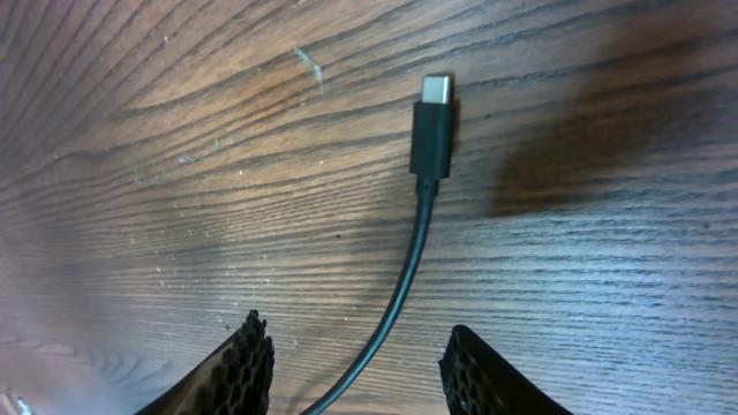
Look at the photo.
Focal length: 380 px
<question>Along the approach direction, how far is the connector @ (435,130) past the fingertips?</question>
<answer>Along where the gripper points, the separation between its tips and the connector @ (435,130) is 2.8 cm.</answer>
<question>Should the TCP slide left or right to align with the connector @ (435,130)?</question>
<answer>To center on the connector @ (435,130), the arm must translate right.</answer>
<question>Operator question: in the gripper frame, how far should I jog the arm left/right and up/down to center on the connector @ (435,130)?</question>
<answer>The in-plane displacement from the gripper axis to the connector @ (435,130) amounts to 1.9 cm right and 4.8 cm up.</answer>
